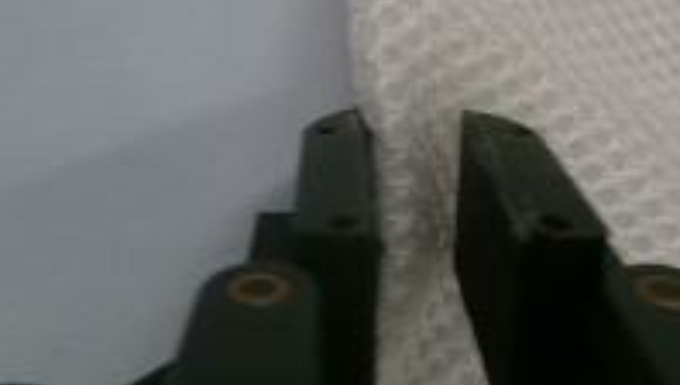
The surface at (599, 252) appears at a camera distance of 7.6 centimetres.
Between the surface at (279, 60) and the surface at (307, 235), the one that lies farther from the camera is the surface at (279, 60).
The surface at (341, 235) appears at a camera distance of 7.7 centimetres.
